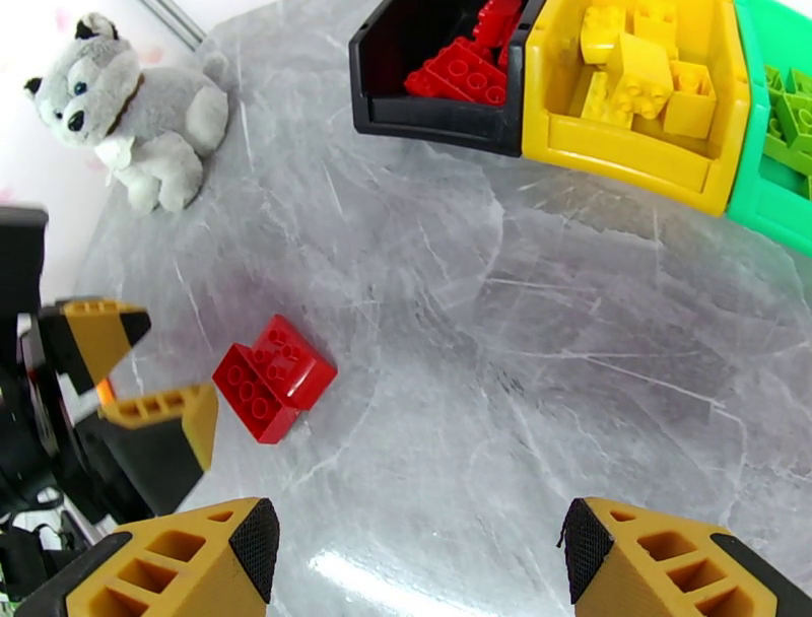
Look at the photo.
gripper tip distance to the husky plush toy at (150, 123) (meters)	0.393
gripper tip distance to the black bin at (404, 32) (meters)	0.309
